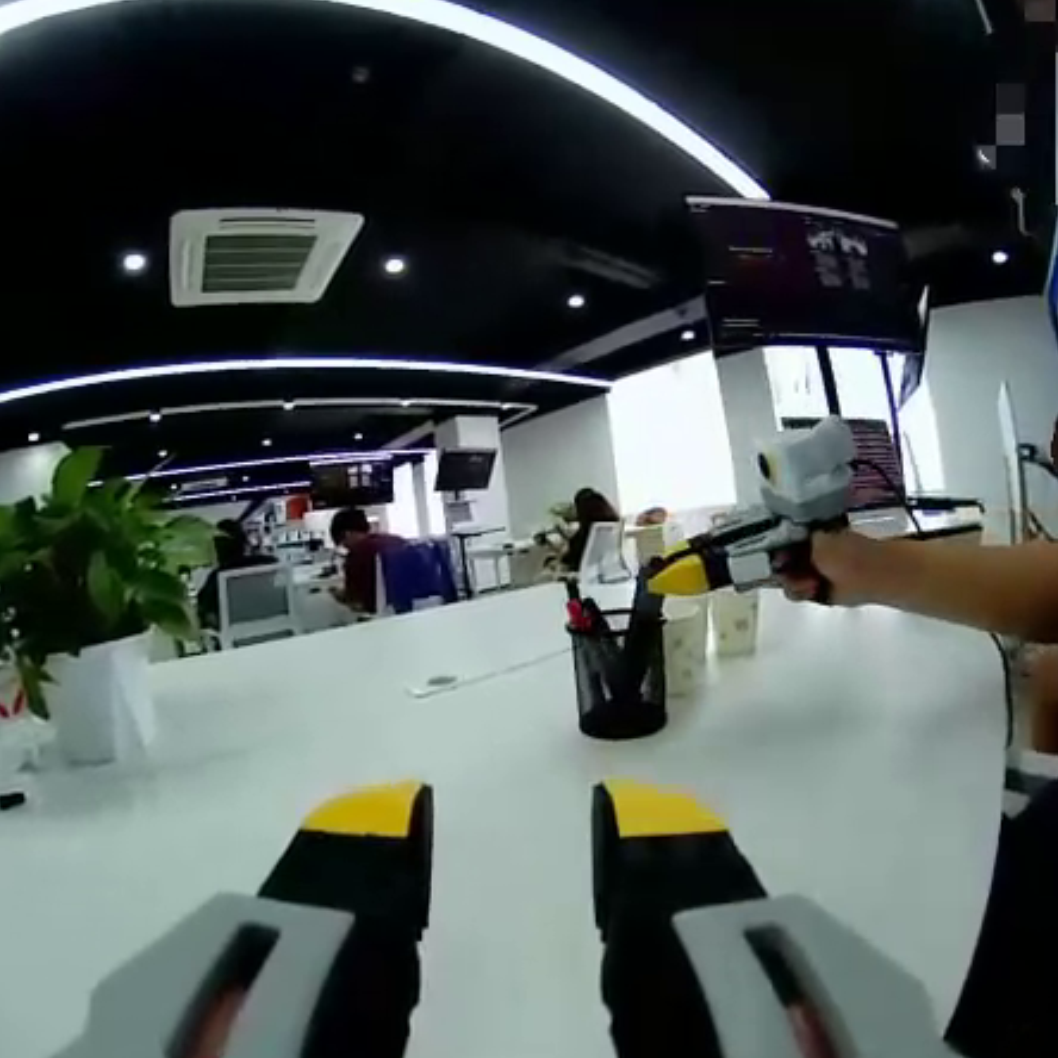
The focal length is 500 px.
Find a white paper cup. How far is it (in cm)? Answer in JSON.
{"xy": [735, 608], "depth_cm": 55.8}
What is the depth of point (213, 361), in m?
3.267
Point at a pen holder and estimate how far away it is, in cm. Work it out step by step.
Pixel: (618, 666)
Opposite edges: (575, 678), (663, 672)
Size in pixels = √((663 - 575)² + (678 - 672)²) = 88 px
Actual size ≈ 7.6 cm
Distance = focal length × actual size / size in pixels = 500 × 7.6 / 88 = 43.2 cm
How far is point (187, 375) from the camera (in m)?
3.819
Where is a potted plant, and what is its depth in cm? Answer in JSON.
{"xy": [89, 570], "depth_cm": 34.7}
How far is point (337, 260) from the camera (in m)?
2.259
